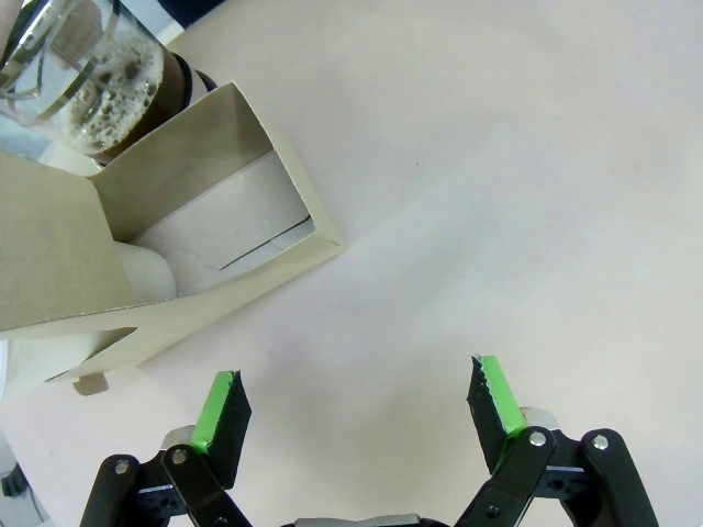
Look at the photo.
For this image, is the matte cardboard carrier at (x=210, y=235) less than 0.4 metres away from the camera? yes
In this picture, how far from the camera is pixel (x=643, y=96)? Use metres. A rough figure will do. 0.22
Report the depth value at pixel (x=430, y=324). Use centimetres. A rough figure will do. 23
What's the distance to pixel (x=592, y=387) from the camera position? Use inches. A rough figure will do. 8
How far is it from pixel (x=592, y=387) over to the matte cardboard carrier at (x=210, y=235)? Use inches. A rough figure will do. 11
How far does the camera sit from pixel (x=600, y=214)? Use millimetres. 223
